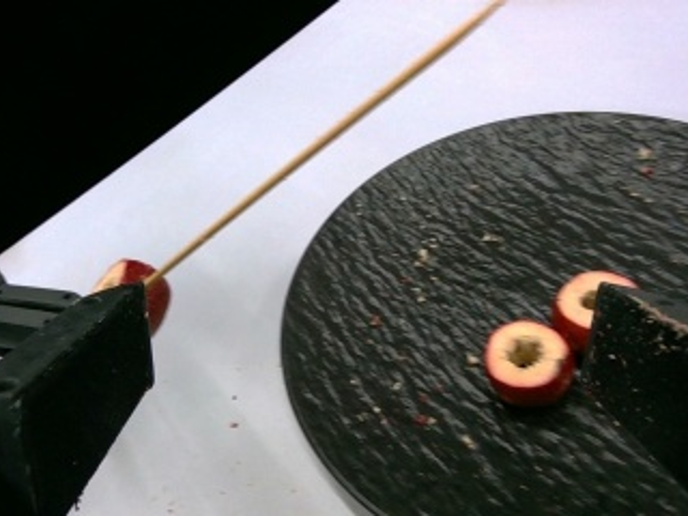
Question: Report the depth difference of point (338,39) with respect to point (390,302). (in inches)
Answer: ~9.5 inches

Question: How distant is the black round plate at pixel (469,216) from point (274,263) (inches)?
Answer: ~4.6 inches

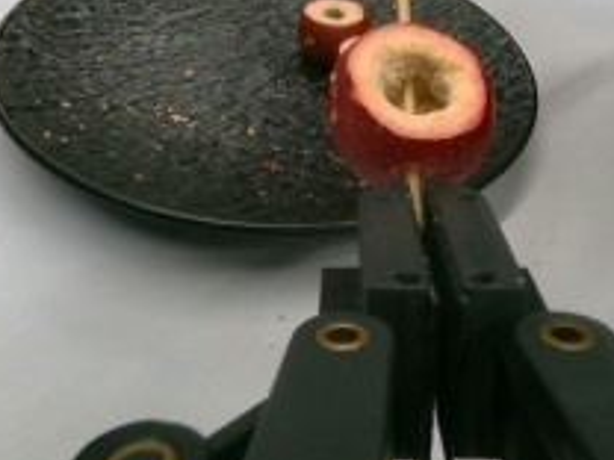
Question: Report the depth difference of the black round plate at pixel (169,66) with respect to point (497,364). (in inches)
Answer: ~7.1 inches

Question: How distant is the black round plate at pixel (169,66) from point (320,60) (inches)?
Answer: ~2.4 inches

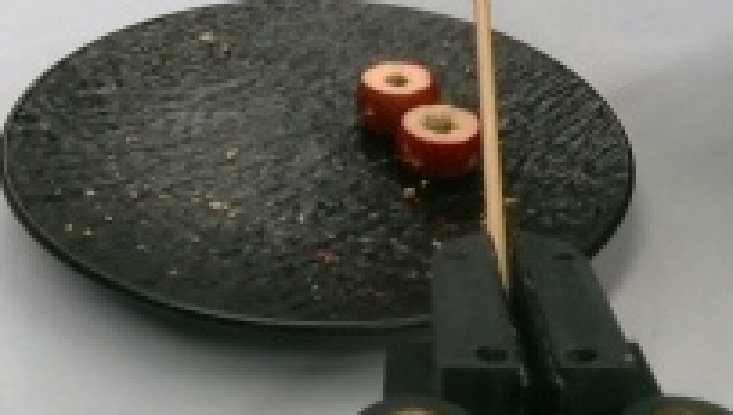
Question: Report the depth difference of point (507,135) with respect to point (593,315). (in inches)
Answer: ~8.2 inches

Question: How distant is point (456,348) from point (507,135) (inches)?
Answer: ~8.7 inches

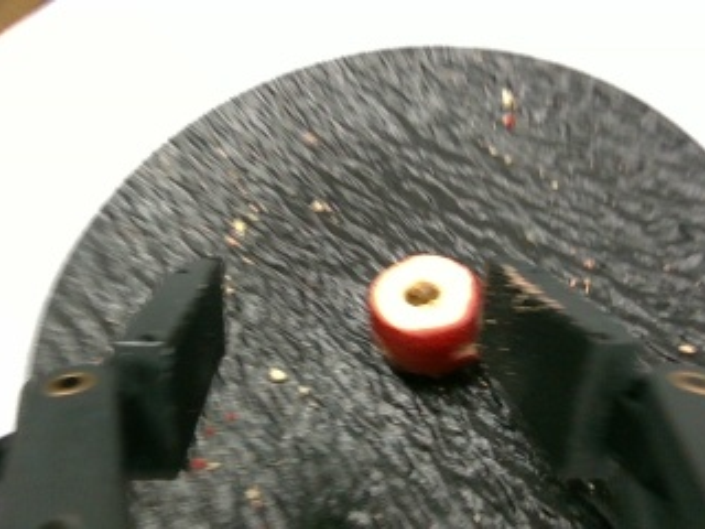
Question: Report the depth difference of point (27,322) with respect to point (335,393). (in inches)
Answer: ~2.2 inches

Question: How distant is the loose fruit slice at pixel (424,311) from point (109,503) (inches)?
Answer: ~3.4 inches

